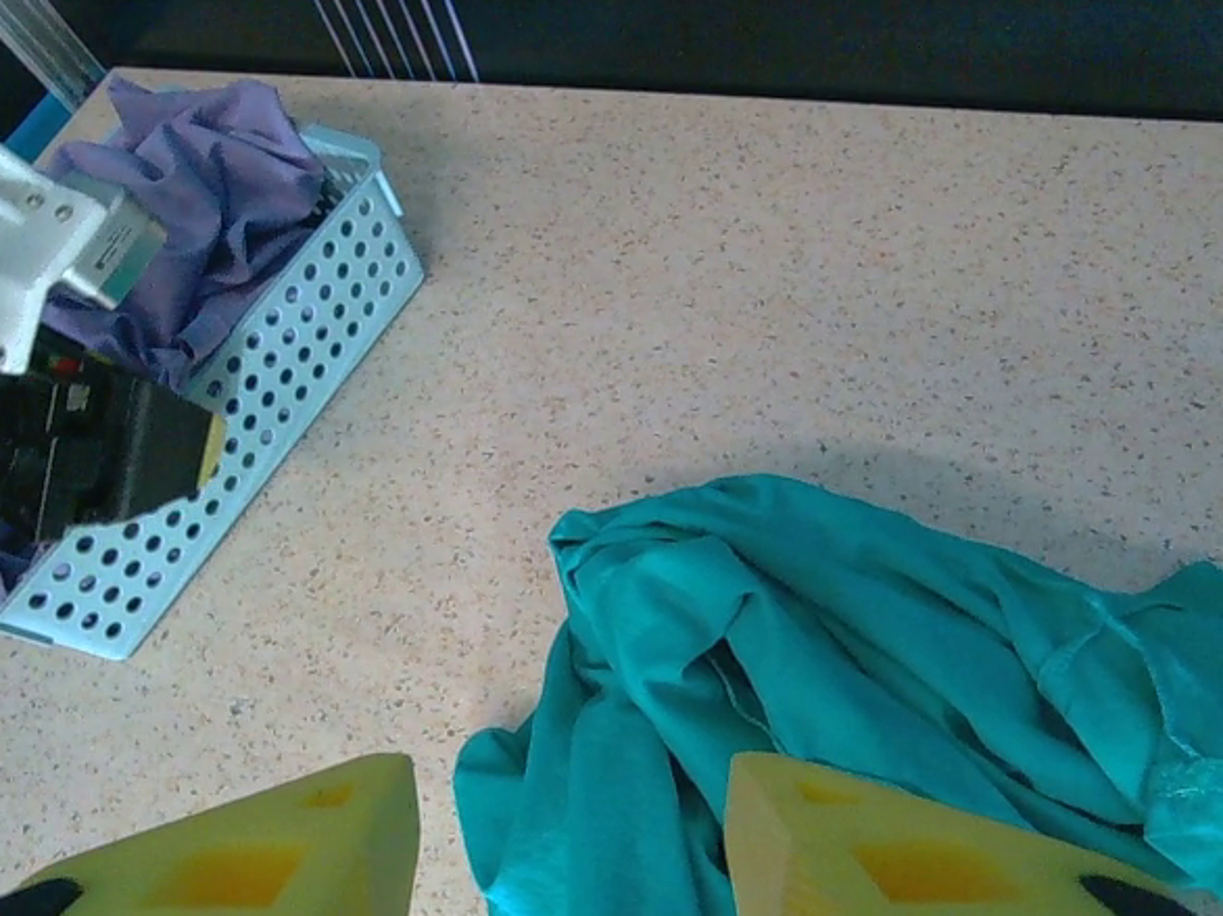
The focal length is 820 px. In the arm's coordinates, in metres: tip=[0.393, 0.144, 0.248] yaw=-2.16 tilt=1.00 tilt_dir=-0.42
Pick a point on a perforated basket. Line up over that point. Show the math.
Perforated basket: pixel (243, 401)
Spot straight below the gripper: (714, 893)
Gap right in the image: about -0.207 m
Gap up in the image: about 0.219 m
Image right, in the arm's axes = (cos(yaw), sin(yaw)) = (cos(-2.16), sin(-2.16)) = (-0.556, -0.831)
Image up, in the arm's axes = (-sin(yaw), cos(yaw)) = (0.831, -0.556)
Move = gap right * image right + gap up * image up = -0.207 * (-0.556, -0.831) + 0.219 * (0.831, -0.556) = (0.297, 0.050) m
Target = tip + move = (0.393, 0.144) + (0.297, 0.050) = (0.690, 0.194) m
Length of the move = sqrt(0.297^2 + 0.050^2) = 0.301 m
Lined up before the move (within 0.02 m)? 0.301 >= 0.02, so no
